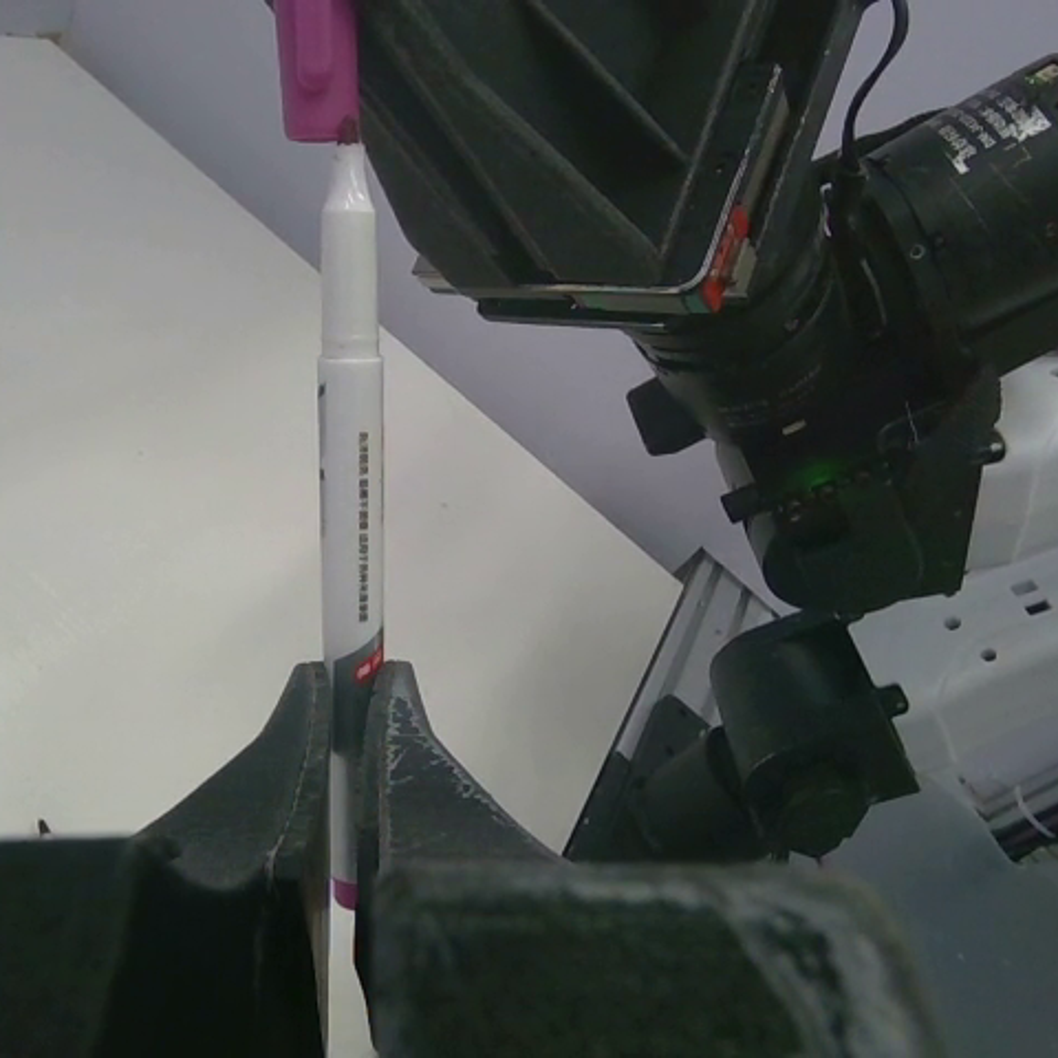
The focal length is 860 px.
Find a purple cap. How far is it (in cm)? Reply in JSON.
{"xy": [303, 78], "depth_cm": 12.2}
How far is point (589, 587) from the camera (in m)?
0.592
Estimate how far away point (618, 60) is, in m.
0.157
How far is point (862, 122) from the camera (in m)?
0.560
